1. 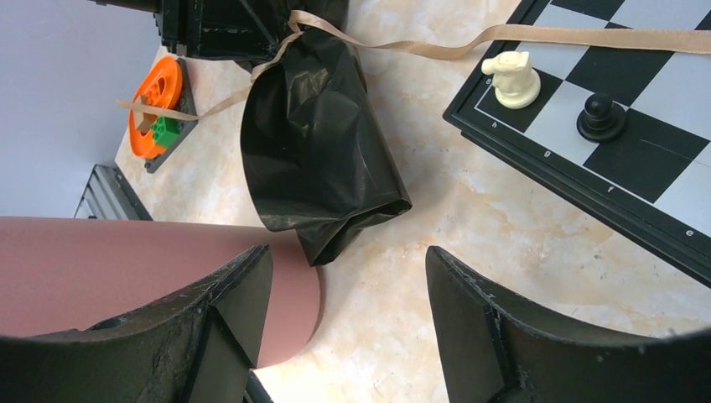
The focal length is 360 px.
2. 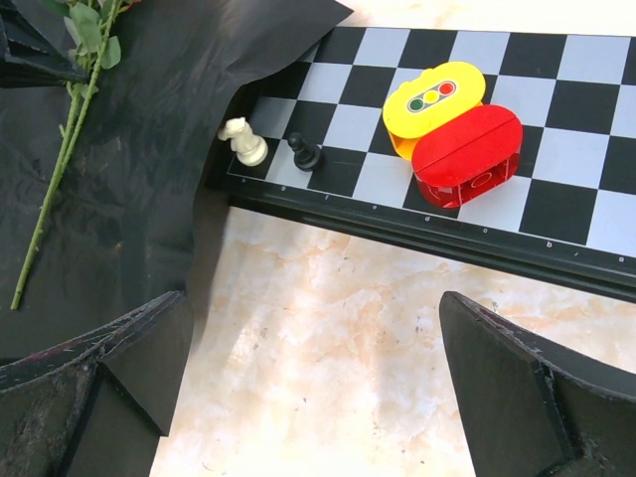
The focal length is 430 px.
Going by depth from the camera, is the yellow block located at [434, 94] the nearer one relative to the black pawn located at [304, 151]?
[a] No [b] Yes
b
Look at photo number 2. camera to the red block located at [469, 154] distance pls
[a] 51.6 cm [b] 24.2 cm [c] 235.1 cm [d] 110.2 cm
b
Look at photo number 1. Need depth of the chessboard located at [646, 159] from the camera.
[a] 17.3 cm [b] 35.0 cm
a
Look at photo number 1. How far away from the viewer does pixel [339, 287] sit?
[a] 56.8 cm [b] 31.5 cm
b
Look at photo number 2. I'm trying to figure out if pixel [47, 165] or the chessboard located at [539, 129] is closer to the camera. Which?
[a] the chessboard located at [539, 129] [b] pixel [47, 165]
a
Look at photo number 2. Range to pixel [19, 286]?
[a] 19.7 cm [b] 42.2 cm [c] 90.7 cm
b
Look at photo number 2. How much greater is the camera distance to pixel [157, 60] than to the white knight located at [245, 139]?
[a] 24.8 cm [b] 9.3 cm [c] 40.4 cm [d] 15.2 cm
d
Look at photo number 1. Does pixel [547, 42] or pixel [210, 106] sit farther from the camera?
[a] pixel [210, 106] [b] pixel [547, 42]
a
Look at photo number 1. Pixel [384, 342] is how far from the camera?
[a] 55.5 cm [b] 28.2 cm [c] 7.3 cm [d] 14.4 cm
b
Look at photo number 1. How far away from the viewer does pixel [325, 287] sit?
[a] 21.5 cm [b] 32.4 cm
b
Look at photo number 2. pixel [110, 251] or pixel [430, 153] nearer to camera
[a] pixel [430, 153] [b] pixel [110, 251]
a
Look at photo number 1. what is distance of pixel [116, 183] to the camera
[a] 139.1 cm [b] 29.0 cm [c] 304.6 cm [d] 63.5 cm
d
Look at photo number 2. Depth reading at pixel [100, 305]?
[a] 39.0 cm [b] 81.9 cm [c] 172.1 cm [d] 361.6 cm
a
